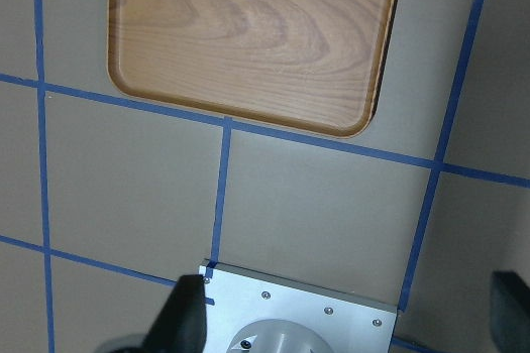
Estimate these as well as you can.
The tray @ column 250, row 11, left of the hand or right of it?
left
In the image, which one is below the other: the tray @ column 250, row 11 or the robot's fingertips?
the robot's fingertips
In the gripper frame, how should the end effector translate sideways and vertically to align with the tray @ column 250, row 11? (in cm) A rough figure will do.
left 7, up 13
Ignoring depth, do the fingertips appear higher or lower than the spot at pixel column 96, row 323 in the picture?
higher
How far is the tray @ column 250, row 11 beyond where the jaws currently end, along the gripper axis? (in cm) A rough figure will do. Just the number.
35
